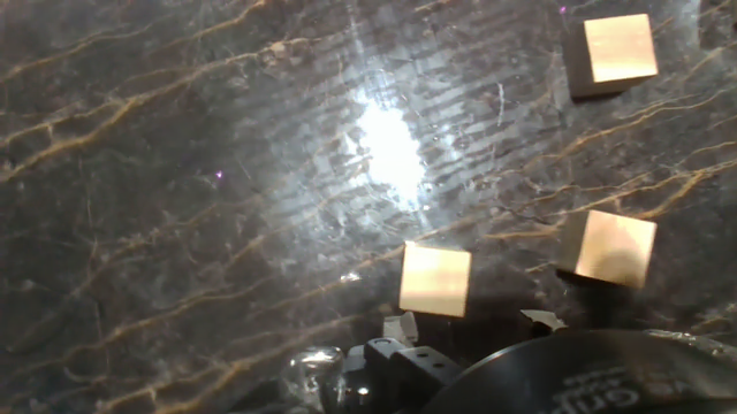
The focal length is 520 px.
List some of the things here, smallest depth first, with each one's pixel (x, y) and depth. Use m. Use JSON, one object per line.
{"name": "wooden cube", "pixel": [434, 281], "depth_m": 0.237}
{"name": "wooden cube", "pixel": [595, 244], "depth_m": 0.239}
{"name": "wooden cube", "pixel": [609, 54], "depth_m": 0.243}

